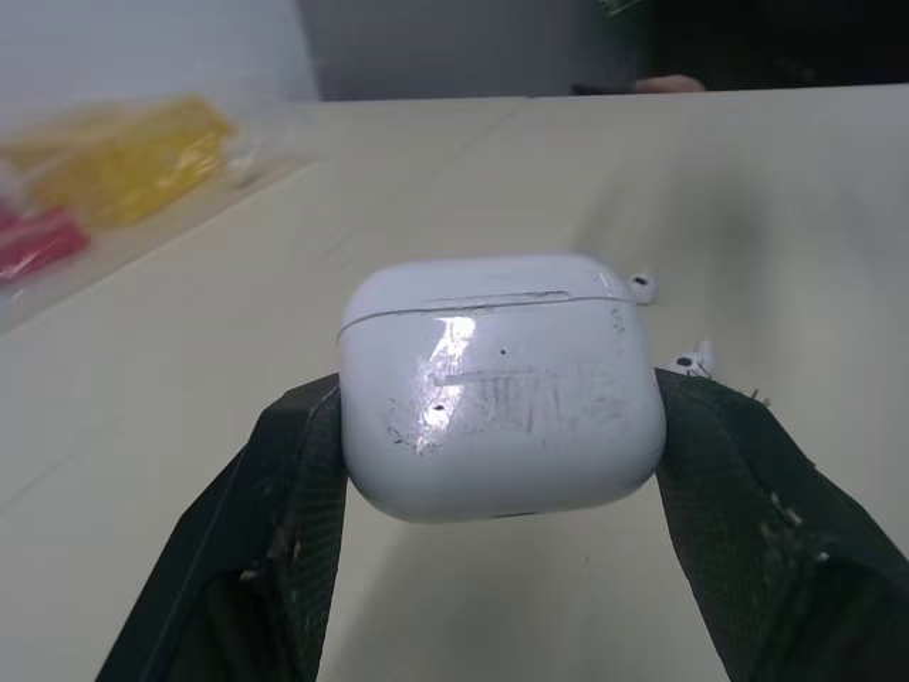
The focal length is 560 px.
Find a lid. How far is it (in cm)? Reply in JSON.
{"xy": [519, 280], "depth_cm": 9.5}
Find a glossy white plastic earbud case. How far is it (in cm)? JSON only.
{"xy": [500, 394], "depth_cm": 8.3}
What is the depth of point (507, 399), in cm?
8.3
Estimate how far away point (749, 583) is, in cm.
6.6
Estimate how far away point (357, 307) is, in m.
0.10
